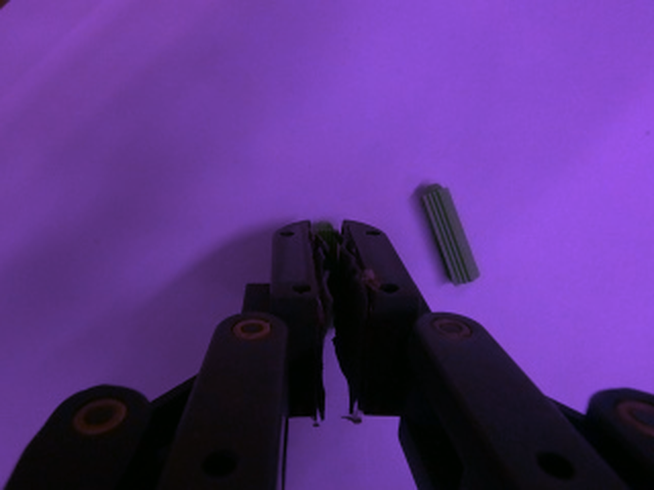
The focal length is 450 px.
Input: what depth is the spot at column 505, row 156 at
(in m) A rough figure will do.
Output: 0.12
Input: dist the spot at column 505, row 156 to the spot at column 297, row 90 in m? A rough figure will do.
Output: 0.06
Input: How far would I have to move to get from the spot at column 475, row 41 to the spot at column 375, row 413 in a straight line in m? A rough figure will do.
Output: 0.09
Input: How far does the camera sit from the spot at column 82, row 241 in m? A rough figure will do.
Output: 0.10
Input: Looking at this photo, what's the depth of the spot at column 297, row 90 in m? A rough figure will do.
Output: 0.11
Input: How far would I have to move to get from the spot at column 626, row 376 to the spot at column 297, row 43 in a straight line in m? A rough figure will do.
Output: 0.12
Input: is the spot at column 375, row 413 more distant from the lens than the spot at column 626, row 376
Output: no
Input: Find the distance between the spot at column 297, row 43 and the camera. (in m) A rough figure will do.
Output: 0.11
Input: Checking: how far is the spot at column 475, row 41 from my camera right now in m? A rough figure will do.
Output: 0.12
